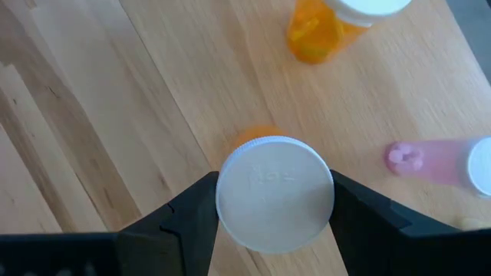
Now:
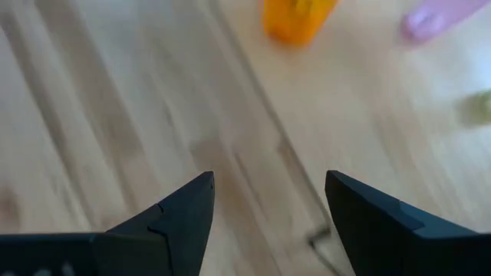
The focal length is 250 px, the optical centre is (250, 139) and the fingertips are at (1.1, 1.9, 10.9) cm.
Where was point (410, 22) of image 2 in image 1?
[392, 156]
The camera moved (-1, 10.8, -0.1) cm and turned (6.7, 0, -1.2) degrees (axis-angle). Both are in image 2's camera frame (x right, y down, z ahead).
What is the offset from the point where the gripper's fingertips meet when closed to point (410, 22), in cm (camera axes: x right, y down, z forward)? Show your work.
Match in image 1: (392, 156)
Lens distortion: small
Corrected for the turn = (392, 156) rotated by (-6.7, 0, 1.2) degrees = (394, 189)
Parallax in y = 189 - 22 = 167 px
Pixels from centre = 189 - 139 = 50 px
Depth = (focal length * move down - pixels from centre * move ahead) / parallax = (250 * 10.8 - 50 * (-0.1)) / 167 = (2700 - (-5)) / 167 = 2705 / 167 = 16.2 cm
Right of the camera: about 10.5 cm
Down from the camera: about -7.7 cm
From the fingertips = (right, down, depth) - fingertips = (10.5, -7.7, 16.2) - (1.1, 1.9, 10.9) = (9.4, -9.6, 5.3) cm
Between the fingers? no
